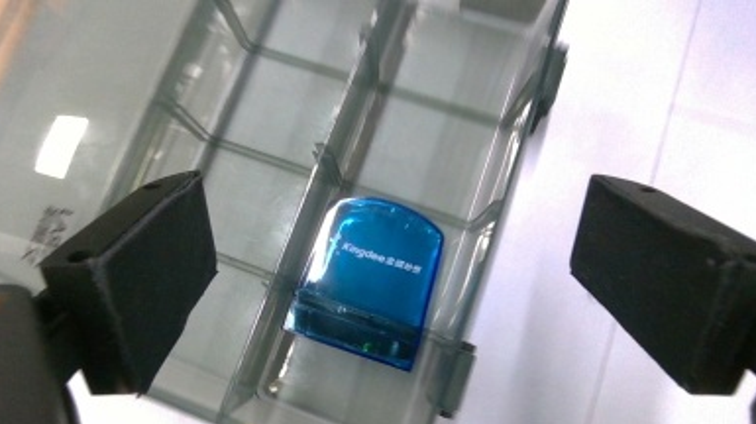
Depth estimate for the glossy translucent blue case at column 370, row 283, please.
159 millimeters
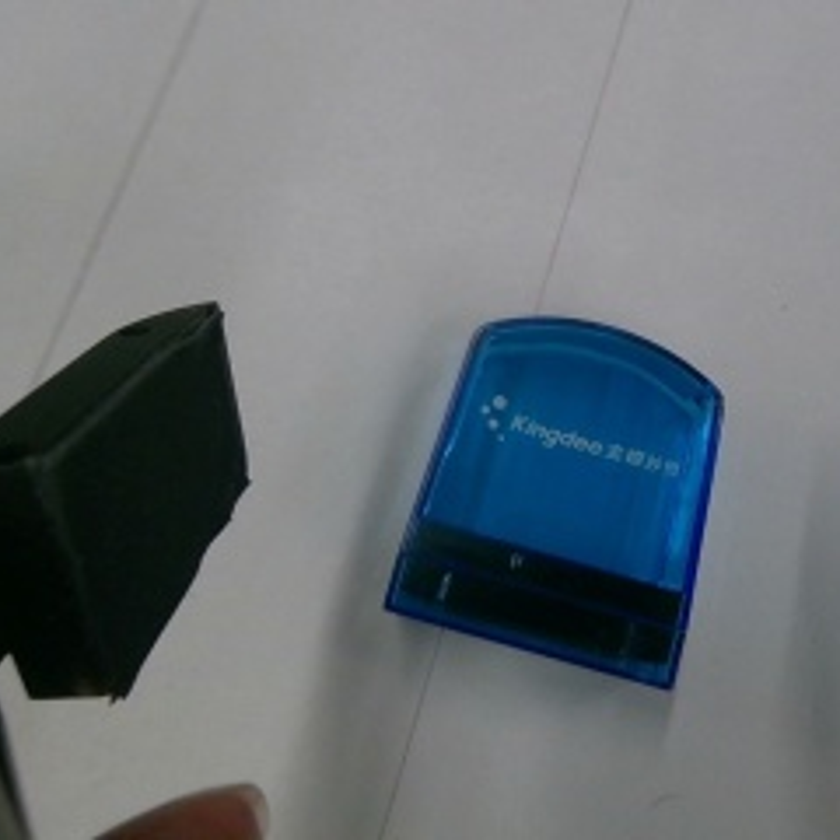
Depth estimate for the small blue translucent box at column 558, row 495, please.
131 millimeters
